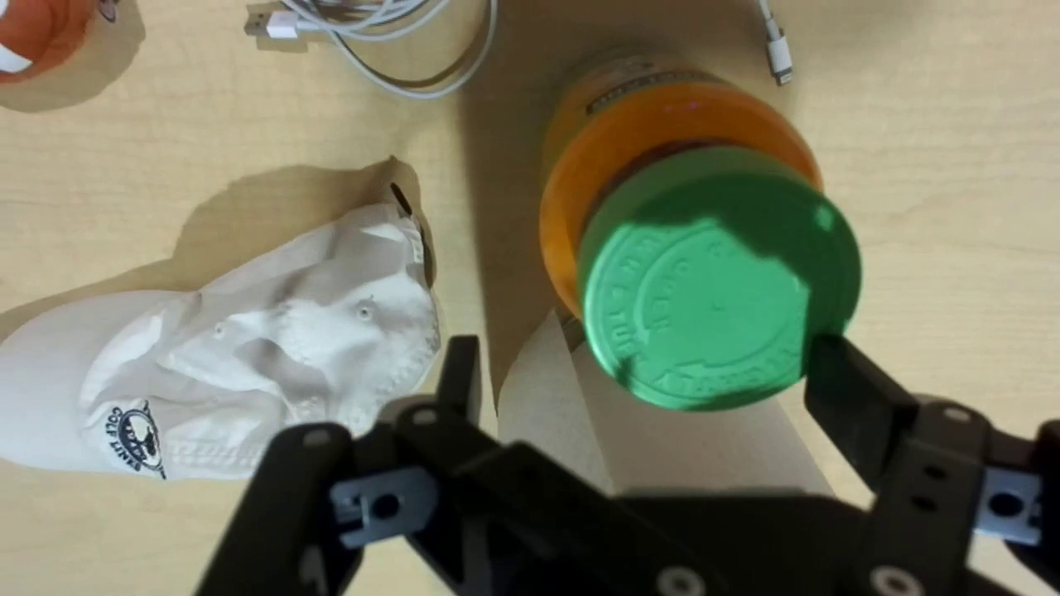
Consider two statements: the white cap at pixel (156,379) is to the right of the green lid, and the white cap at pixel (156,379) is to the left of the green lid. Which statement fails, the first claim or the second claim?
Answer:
the first claim
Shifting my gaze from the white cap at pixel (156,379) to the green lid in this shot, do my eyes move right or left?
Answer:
right
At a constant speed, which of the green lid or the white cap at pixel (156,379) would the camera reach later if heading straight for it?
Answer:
the white cap
